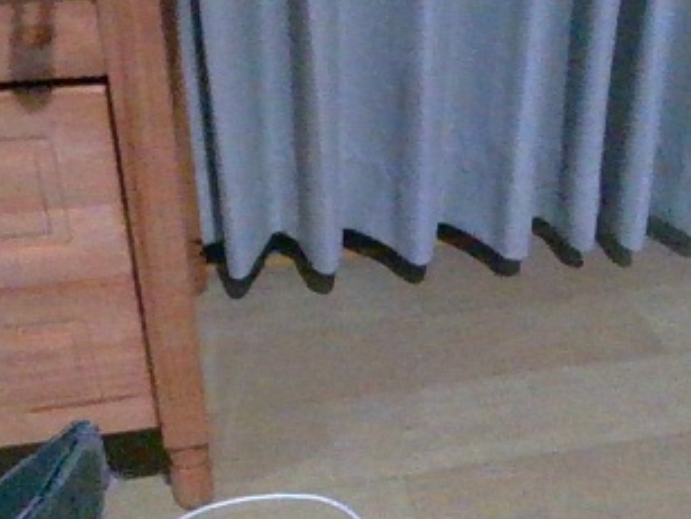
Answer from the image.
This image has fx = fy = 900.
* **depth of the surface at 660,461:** 90cm.
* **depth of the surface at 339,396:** 100cm.
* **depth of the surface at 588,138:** 103cm.
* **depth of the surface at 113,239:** 64cm.
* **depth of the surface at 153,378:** 70cm.
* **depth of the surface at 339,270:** 120cm.
